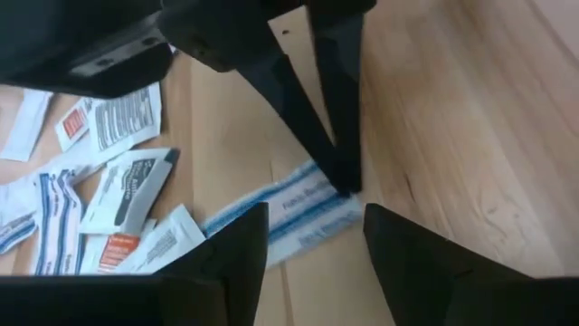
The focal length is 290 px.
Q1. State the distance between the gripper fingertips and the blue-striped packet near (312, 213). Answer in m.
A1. 0.012 m

